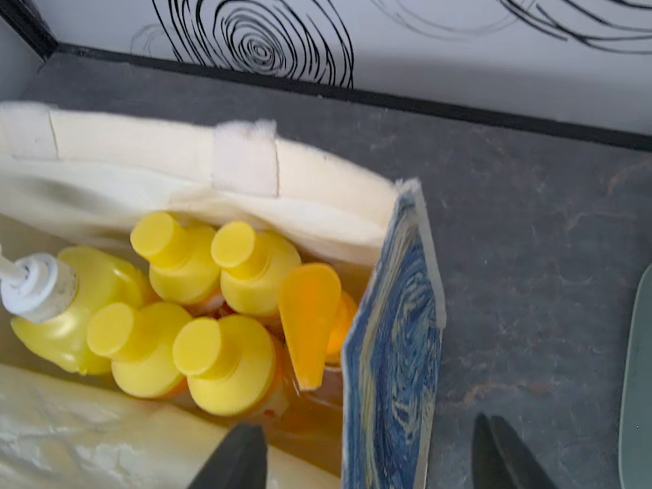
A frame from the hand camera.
how far apart pixel (192, 468) and pixel (84, 200)
In cm, please. Digits only. Answer: 18.5
Tell me the distance from the viewpoint to pixel (93, 366). In cm, please. Digits only. Answer: 30.7
Quick one: depth of pixel (84, 200) in cm? Digits only. Answer: 33.0
When you look at this photo, can you tell me which of the two, pixel (236, 86) or pixel (192, 468), is positioned farther away from the camera that took it? Answer: pixel (236, 86)
Distance of pixel (380, 92) from the lens in cm? Digits only. Answer: 62.9
Tell me the distance from the camera to pixel (5, 198). In cm, please. Digits only. Answer: 34.9
What's the z-distance of pixel (582, 347) from the camera in cm? Digits only. Answer: 42.9
